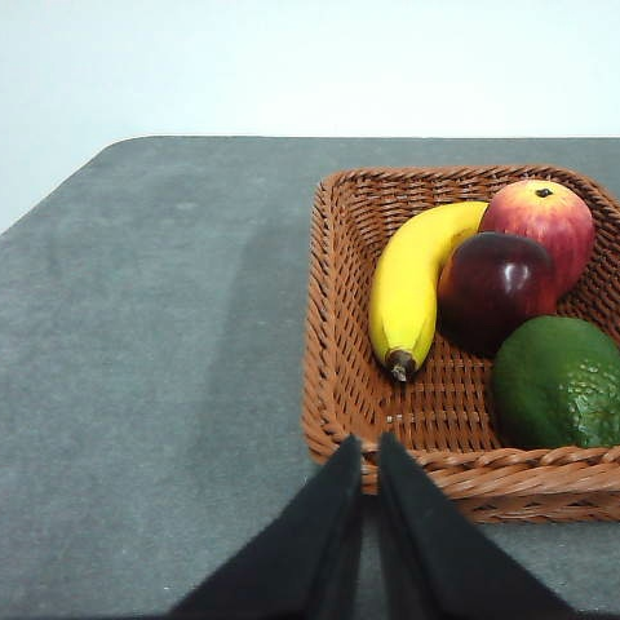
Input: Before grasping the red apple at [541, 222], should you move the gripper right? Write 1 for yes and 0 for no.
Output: 1
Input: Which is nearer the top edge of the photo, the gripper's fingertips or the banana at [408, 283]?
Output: the banana at [408, 283]
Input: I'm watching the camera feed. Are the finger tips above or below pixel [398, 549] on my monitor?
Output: above
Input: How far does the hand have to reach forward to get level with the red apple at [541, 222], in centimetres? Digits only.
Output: 22.7
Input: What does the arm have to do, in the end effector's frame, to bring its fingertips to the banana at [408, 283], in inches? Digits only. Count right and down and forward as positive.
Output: (0.8, 1.1, 7.8)
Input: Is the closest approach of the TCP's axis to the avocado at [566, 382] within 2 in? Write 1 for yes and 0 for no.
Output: 0
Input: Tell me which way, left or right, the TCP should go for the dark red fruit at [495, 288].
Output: right
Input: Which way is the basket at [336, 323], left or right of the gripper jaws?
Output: left
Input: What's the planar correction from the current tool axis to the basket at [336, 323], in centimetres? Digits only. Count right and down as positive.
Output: (-1.6, 2.6)
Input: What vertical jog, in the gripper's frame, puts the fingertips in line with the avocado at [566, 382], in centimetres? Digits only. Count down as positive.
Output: 3.8
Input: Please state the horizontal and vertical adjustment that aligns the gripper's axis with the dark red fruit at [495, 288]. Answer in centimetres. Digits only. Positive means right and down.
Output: (6.3, 2.4)
